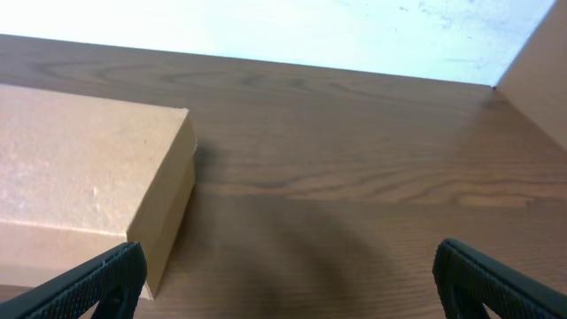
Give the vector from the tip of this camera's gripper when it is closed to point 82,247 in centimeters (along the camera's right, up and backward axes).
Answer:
(-11.7, -1.8, -7.4)

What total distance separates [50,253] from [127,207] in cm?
5.5

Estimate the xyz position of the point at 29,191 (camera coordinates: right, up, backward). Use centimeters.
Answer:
(-15.2, -2.0, -17.2)

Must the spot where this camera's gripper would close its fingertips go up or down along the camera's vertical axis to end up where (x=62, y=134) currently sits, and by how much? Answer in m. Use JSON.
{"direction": "up", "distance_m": 0.053}

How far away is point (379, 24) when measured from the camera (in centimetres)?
54.4

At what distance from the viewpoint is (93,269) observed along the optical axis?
0.230 ft

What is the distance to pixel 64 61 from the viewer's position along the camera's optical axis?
1.540 feet

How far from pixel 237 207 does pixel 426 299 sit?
0.667ft

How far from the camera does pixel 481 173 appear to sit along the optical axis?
1.365ft

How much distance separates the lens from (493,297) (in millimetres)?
69

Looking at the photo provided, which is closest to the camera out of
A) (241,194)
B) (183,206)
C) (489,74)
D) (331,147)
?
(183,206)

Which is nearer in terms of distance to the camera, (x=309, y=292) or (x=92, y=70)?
(x=309, y=292)

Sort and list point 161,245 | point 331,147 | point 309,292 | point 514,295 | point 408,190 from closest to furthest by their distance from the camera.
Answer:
point 514,295 → point 161,245 → point 309,292 → point 408,190 → point 331,147

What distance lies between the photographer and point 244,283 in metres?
0.253

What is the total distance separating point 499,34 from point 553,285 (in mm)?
496

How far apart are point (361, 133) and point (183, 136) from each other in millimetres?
288

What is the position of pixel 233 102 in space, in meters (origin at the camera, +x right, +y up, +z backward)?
(-0.075, 0.089, -0.457)

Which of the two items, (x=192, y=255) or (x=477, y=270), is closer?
(x=477, y=270)

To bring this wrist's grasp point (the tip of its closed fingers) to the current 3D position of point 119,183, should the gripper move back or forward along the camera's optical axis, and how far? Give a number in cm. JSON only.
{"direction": "forward", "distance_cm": 9.2}

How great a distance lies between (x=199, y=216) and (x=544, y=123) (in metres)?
0.643

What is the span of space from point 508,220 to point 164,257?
1.308 ft

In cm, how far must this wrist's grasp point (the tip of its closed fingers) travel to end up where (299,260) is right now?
19.3

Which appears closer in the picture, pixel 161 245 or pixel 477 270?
pixel 477 270

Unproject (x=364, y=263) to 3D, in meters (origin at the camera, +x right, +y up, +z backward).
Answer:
(0.083, -0.105, -0.284)

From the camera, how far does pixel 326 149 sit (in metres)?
0.405

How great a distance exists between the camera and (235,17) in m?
0.520

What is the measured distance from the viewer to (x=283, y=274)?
0.264 m
